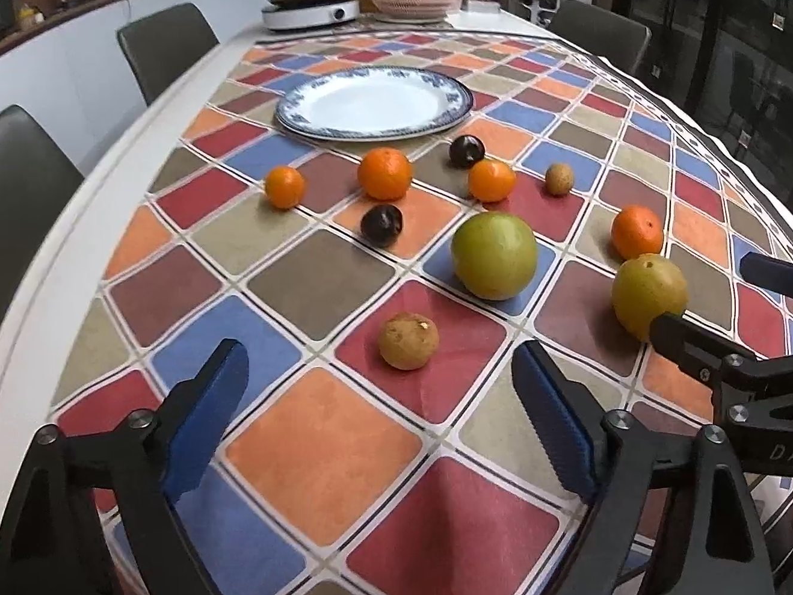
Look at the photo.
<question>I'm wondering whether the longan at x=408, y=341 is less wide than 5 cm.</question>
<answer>Yes</answer>
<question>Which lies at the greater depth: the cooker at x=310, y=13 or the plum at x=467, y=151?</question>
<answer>The cooker sits farther back.</answer>
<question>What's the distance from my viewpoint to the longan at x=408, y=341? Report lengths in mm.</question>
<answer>163 mm, roughly.</answer>
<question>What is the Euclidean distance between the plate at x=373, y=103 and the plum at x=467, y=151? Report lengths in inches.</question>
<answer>Straight line: 6 in.</answer>
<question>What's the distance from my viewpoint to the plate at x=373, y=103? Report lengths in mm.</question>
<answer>399 mm from the camera.</answer>
